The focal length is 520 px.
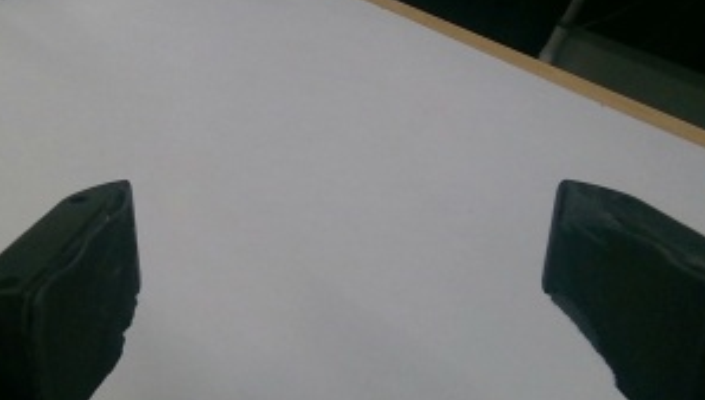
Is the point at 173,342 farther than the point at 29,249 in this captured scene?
Yes

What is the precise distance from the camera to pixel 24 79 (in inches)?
9.86

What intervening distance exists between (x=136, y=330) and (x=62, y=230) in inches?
4.22

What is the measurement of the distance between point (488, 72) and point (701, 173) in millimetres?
155

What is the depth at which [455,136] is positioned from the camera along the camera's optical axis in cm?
32.1

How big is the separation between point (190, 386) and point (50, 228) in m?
0.101

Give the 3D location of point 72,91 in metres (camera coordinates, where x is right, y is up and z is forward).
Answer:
(-0.148, 0.057, 0.253)

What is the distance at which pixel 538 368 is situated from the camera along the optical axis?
0.666 feet

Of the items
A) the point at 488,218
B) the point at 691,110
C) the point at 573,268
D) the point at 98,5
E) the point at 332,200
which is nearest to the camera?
the point at 573,268

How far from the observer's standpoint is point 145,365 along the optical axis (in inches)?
6.24

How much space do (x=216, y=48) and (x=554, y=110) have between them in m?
0.244

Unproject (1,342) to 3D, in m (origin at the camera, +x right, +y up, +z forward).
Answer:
(-0.042, -0.017, 0.057)

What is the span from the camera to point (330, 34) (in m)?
0.394

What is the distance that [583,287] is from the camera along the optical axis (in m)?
0.093

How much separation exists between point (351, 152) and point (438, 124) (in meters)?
0.076

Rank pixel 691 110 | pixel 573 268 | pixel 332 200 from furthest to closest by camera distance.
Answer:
1. pixel 691 110
2. pixel 332 200
3. pixel 573 268

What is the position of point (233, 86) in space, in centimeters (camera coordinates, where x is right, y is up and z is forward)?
(-7.2, 6.8, 29.9)

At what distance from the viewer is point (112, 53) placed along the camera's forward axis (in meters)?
0.291

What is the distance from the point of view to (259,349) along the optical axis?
175 mm

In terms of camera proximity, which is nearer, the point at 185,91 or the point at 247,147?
the point at 247,147

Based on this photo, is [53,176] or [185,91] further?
[185,91]

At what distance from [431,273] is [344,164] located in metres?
0.075

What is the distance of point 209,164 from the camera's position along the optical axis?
23.9cm
